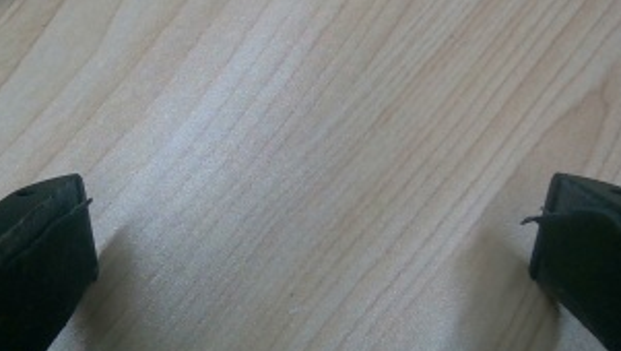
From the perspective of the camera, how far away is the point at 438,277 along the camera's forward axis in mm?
97

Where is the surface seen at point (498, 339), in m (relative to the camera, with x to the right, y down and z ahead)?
(0.039, 0.034, 0.093)

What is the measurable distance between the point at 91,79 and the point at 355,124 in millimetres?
69

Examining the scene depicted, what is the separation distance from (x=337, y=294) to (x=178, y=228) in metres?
0.038

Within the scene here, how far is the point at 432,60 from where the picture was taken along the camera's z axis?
0.122 meters

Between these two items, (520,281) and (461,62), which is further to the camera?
(461,62)

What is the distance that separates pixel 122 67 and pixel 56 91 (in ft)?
0.058

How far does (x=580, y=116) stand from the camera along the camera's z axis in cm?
11.7

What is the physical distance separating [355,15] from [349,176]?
0.161ft

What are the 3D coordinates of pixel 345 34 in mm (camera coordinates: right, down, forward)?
(9, -38, 124)

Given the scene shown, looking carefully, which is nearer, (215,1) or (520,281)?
(520,281)

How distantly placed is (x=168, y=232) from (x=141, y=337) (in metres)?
0.023

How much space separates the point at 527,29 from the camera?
12.8 cm

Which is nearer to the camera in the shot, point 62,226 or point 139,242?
point 62,226

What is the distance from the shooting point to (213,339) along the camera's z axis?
8.9cm

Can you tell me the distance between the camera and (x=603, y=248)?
0.236ft

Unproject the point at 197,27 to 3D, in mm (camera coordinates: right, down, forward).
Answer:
(-31, -40, 122)

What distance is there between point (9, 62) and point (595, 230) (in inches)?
5.37

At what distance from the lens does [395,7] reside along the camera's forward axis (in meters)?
0.129

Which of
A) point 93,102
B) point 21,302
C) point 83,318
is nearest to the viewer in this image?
point 21,302

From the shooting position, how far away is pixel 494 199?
0.106m

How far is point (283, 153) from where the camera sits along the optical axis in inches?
4.23

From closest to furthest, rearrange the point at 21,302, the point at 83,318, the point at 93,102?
the point at 21,302, the point at 83,318, the point at 93,102
